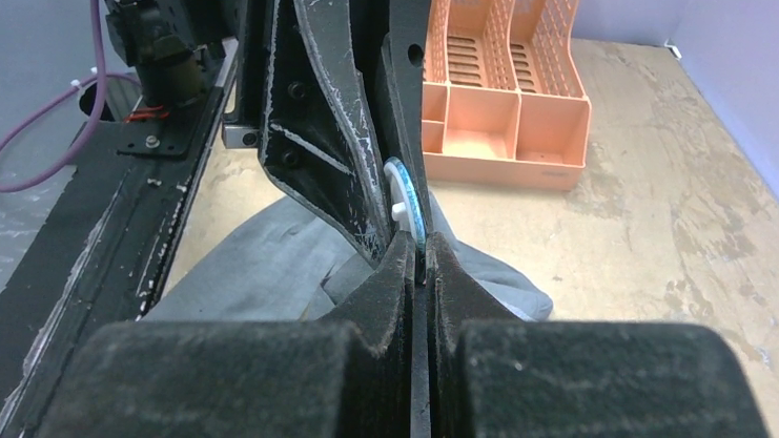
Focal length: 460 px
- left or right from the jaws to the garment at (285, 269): Left
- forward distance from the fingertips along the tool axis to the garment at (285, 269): 112 mm
